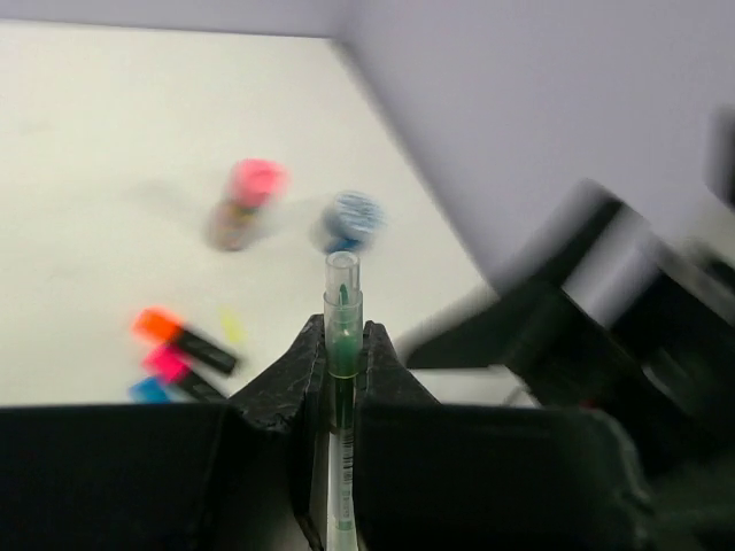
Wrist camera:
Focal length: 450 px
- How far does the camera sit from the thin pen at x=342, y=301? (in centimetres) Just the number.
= 11
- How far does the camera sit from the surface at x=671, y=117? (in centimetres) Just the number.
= 56
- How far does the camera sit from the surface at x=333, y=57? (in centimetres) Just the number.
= 81
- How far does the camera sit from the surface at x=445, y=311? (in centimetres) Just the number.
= 68
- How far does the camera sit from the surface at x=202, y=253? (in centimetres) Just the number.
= 51
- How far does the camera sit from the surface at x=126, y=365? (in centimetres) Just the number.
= 42
